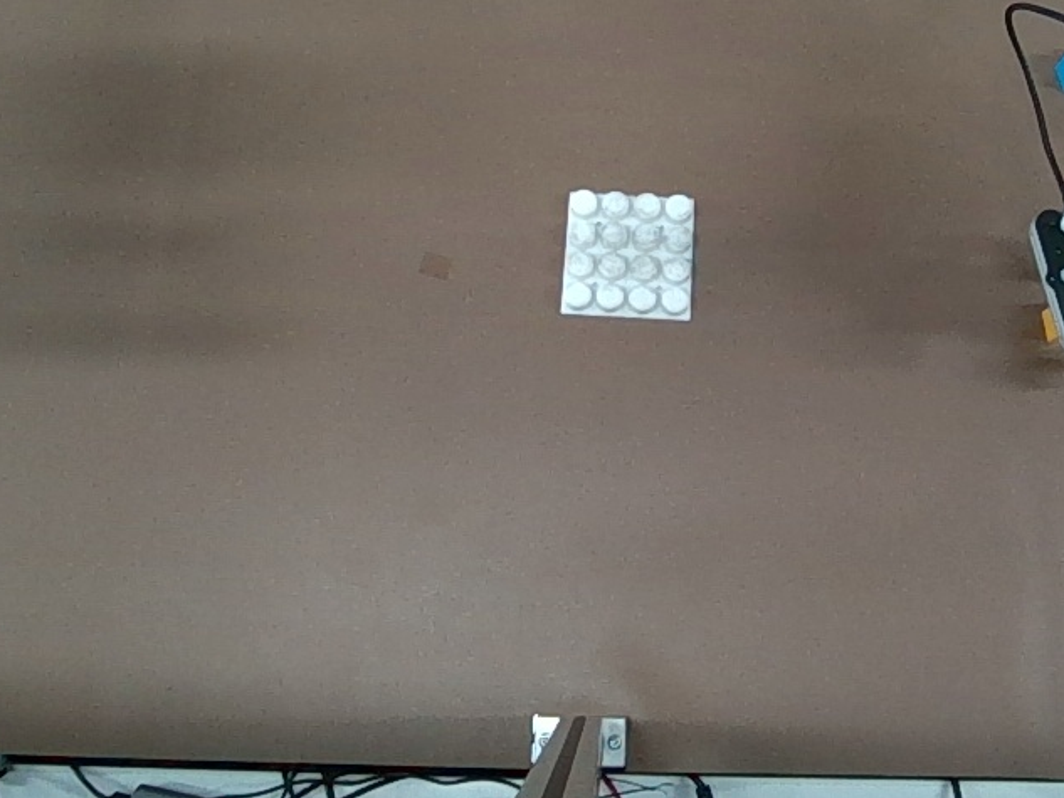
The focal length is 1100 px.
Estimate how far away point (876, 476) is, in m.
1.044
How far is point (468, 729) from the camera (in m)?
0.970
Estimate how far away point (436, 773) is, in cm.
96.8
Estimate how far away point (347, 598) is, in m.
1.007
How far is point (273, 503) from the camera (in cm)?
103.4
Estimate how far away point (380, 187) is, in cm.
114.1
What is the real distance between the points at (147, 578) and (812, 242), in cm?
71.5
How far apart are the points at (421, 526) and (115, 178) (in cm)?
48.8
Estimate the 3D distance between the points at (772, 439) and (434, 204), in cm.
41.5
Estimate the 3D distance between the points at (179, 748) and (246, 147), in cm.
57.8
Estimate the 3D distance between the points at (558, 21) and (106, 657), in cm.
76.7
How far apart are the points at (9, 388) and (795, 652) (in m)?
0.792
